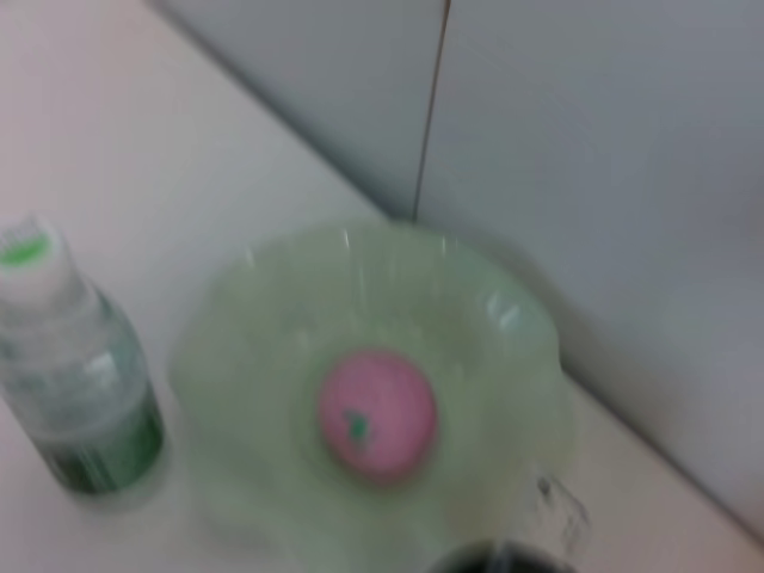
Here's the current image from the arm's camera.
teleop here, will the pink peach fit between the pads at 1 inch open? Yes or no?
no
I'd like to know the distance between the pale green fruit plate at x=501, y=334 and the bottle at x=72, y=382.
9.3 inches
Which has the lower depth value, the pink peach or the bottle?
the bottle
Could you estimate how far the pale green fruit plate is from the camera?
17.0 inches
